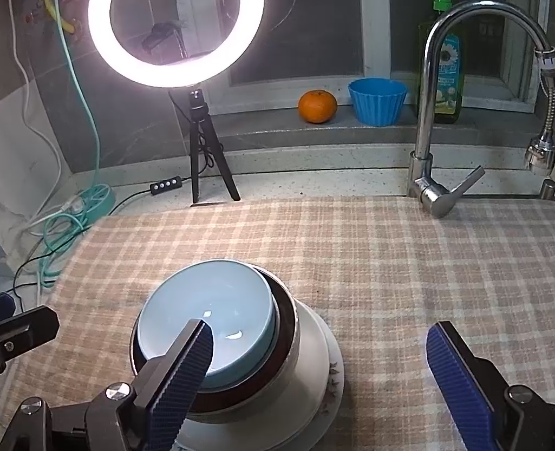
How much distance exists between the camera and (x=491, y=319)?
311 millimetres

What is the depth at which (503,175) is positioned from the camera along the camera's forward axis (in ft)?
1.820

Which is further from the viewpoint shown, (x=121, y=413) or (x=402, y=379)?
(x=402, y=379)

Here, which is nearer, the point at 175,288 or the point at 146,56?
the point at 175,288

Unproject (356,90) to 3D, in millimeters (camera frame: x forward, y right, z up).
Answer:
(602, 147, 266)

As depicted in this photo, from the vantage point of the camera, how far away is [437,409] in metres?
0.251

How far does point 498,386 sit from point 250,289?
0.195 m

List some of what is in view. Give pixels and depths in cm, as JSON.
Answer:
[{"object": "white bowl", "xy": [303, 365], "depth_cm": 26.3}]

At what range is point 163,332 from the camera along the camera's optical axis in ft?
0.763

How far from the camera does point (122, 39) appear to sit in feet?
1.359

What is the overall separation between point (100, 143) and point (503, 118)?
89.6 cm

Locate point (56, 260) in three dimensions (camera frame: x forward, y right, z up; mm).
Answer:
(564, -448, -64)

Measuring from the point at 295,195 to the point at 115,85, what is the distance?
43.6cm

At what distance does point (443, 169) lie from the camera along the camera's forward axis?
59.3 cm

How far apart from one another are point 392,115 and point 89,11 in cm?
54.0

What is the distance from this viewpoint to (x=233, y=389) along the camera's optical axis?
197 millimetres

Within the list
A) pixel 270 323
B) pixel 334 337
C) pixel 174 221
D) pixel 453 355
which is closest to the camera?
pixel 453 355

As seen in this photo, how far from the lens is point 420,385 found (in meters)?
0.274
